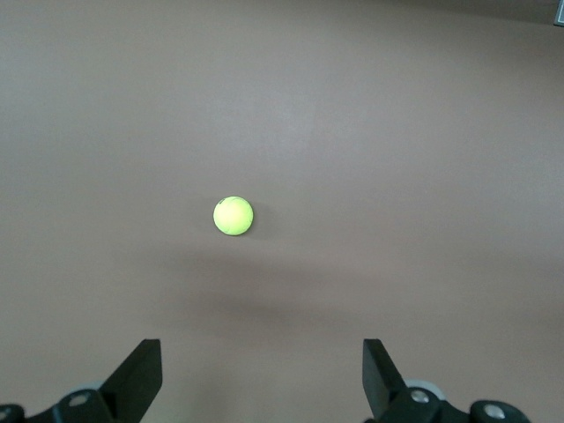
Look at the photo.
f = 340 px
Q1. How far from the camera would you say the surface at 99,55 is?
A1. about 23.0 in

Q2. How far into the scene is the surface at 160,310, counting from the camera?
A2. about 24.8 in

Q3. Is the surface at 284,206 at less than 39 in from the camera?
A3. yes

Q4. At what distance from the camera does the surface at 330,359 appear?
A4. about 25.2 in

Q5. Distance of the surface at 310,74 from the lens?
A5. about 23.1 in

Q6. Tell me how far into the scene the surface at 420,167 sits, measured from the camera.
A6. about 23.8 in

Q7. Tell me the distance from the viewpoint to the surface at 322,176.
A7. about 23.9 in

